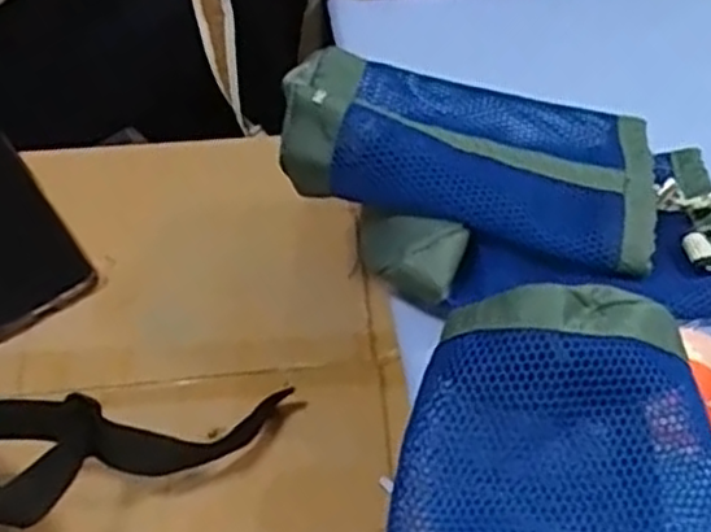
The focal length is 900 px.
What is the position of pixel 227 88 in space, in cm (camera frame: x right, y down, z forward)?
(-12.8, -17.8, 89.6)

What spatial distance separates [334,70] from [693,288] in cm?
22.9

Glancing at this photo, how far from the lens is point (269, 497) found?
1.524ft

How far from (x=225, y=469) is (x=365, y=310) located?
13.7cm

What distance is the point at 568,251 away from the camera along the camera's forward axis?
471 mm

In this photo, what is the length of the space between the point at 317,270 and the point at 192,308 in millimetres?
85

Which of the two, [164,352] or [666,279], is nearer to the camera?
[666,279]

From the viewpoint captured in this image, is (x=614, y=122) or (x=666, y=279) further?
(x=614, y=122)

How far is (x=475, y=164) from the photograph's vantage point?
0.487 m

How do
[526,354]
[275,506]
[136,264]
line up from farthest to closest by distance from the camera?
[136,264], [275,506], [526,354]

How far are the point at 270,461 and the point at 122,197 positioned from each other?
0.786 feet

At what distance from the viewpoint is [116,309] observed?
1.933ft

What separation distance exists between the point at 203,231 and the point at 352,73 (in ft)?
0.592

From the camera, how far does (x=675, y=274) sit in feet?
1.558

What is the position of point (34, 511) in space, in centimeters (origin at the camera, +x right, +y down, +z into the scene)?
(-14.2, 10.9, 40.8)

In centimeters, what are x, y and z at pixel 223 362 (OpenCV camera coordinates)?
(-8.1, 5.9, 55.9)

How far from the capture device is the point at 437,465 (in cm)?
36.5

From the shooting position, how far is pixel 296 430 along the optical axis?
50.9 cm

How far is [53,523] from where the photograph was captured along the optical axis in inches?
18.11

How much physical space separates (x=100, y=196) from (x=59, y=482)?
0.863 feet

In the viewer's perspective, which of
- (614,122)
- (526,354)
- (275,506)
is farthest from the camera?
(614,122)

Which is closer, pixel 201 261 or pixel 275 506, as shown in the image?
pixel 275 506

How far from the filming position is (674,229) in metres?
0.502
